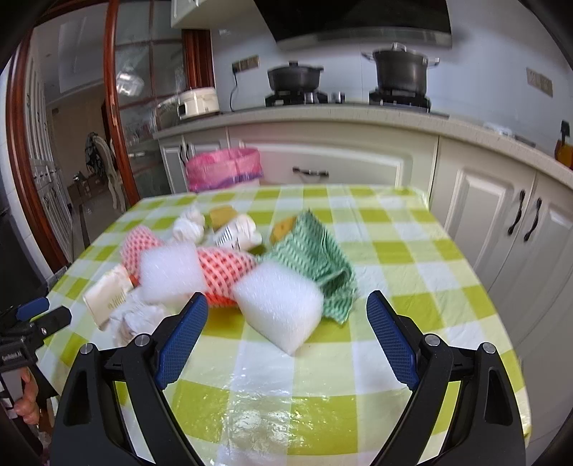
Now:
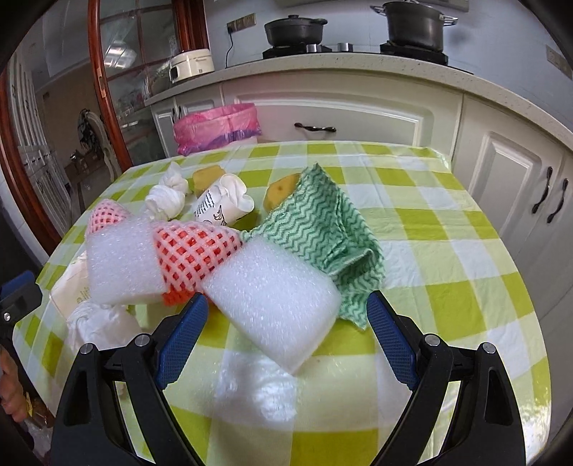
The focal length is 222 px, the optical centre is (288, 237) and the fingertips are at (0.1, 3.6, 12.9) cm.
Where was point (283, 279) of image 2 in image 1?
[286, 283]
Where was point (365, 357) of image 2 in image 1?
[343, 344]
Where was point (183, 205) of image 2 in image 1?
[202, 236]
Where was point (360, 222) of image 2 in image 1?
[338, 251]
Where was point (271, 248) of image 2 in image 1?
[278, 266]
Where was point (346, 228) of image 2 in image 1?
[329, 255]
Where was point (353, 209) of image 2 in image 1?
[334, 242]
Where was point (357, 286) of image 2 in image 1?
[336, 295]
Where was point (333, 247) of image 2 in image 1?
[320, 268]
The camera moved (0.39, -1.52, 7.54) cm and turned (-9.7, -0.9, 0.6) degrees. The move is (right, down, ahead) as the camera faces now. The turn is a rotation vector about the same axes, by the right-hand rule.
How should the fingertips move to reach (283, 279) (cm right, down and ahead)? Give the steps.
Match in image 1: (286, 283)
Lens distortion: small
Corrected for the turn = (286, 283) rotated by (9.7, 0.9, -0.6) degrees = (290, 245)
Disparity in y = 245 - 279 = -34 px
Pixels from centre = 245 - 237 = 8 px
Depth = (focal length * move down - pixels from centre * move ahead) / disparity = (222 * (-1.52) - 8 * 7.54) / (-34) = (-337.44 - 60.32) / (-34) = -397.76 / (-34) = 11.7 cm
Right of the camera = (x - centre x) * depth / focal length = (283 - 288) * 11.7 / 222 = -0.3 cm
Down from the camera = (y - centre y) * depth / focal length = (279 - 237) * 11.7 / 222 = 2.2 cm
From the fingertips = (right, down, depth) - fingertips = (-0.3, 2.2, 11.7) - (0.1, 3.6, 12.9) = (-0.4, -1.4, -1.2) cm
Between the fingers? maybe
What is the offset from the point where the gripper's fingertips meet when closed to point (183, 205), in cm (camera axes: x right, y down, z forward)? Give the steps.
Match in image 1: (202, 236)
Lens distortion: too large to triangulate
Estimated depth: about 28.5 cm
Right of the camera: about -14.6 cm
Down from the camera: about -4.5 cm
From the fingertips = (right, down, depth) - fingertips = (-14.6, -4.5, 28.5) - (0.1, 3.6, 12.9) = (-14.7, -8.1, 15.6) cm
Between the fingers? no
